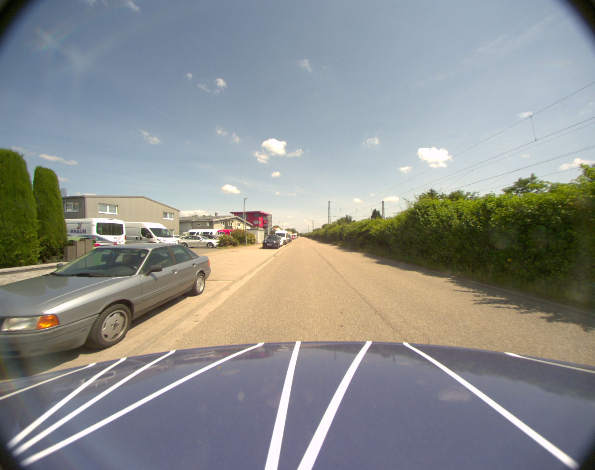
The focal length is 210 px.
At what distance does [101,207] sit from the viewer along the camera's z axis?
2695 cm

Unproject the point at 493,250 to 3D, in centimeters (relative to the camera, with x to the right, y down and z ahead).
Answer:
(574, 38, 615)

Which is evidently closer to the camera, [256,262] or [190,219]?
[256,262]

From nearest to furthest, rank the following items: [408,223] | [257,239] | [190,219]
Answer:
[408,223], [257,239], [190,219]

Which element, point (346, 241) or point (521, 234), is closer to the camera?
point (521, 234)

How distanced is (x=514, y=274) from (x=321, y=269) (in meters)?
6.53

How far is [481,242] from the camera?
6.68 meters

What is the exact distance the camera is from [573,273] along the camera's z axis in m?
4.27

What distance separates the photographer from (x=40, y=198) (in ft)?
22.4

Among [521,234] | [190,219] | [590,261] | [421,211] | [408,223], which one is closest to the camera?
[590,261]

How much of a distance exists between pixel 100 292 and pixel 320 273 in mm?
7202

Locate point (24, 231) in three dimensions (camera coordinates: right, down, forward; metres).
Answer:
(-7.92, -0.18, 6.03)

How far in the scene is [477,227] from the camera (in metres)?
6.67

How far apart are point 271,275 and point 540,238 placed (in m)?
8.10

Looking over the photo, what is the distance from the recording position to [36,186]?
683cm

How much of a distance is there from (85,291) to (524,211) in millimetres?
9142

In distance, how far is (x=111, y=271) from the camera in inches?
178

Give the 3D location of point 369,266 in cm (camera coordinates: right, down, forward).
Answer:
(360, 147, 1068)

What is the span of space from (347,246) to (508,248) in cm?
1755

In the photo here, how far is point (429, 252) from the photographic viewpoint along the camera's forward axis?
352 inches

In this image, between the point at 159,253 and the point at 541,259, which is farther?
the point at 541,259

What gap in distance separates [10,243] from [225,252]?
1367 cm

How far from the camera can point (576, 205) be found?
398 cm
